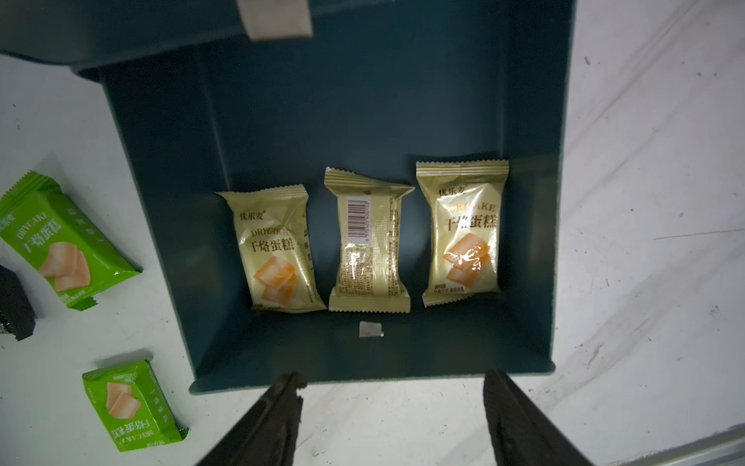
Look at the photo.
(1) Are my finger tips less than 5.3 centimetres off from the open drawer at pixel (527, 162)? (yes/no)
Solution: no
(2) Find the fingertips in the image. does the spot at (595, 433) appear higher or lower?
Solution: lower
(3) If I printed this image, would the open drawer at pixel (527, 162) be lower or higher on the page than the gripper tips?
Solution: higher
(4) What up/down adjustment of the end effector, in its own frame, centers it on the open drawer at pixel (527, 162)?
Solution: up: 5.8 centimetres
